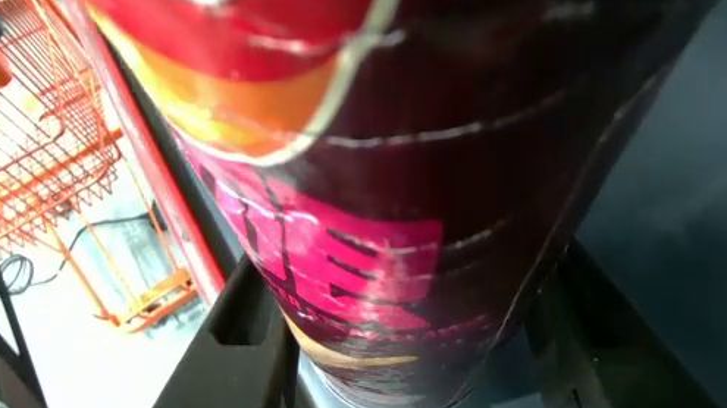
The camera is separated from point (619, 257) by 21.2 centimeters.
The image puts point (627, 366) at a depth of 7.7 centimeters.
Relative to the camera, point (619, 369) sits at a depth of 7.7 centimeters.
As far as I can tell, point (718, 357) is 18.7 centimeters from the camera.
When point (144, 106) and point (614, 351) are compared by camera distance, the farther is point (144, 106).
The distance separating point (619, 369) and point (718, 357) is roughly 15.4 centimeters.
